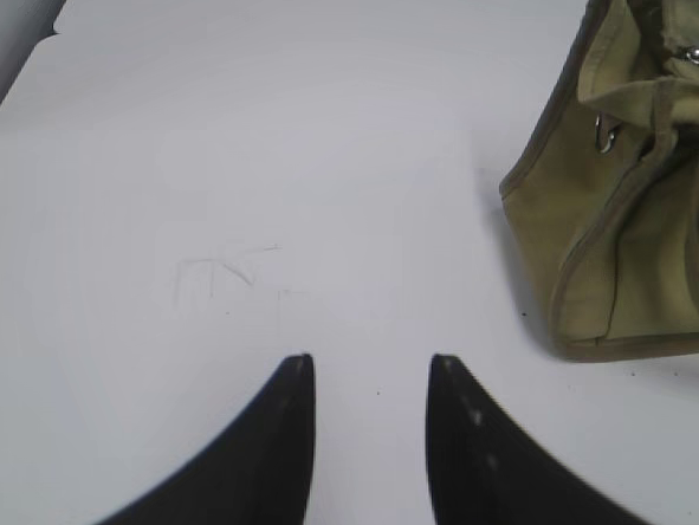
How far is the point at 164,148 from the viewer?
14.04 inches

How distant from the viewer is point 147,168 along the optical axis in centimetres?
34.4

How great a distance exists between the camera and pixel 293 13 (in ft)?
1.529

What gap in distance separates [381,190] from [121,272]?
147mm

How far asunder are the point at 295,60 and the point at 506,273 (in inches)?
9.11

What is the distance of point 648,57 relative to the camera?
0.214 meters

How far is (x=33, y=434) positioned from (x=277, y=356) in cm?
10.1

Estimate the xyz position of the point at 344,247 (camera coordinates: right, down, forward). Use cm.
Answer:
(-0.3, -0.8, 30.9)

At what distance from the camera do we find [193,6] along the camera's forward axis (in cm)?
47.0

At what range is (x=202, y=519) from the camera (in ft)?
0.216

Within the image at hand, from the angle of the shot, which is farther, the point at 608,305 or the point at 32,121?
the point at 32,121

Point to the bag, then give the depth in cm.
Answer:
(623,202), 19.3 cm

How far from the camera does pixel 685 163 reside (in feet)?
0.582

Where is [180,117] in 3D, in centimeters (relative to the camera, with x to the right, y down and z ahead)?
(-10.9, -9.4, 37.6)

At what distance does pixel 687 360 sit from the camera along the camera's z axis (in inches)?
10.55

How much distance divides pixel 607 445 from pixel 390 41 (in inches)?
12.77

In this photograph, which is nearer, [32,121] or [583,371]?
[583,371]
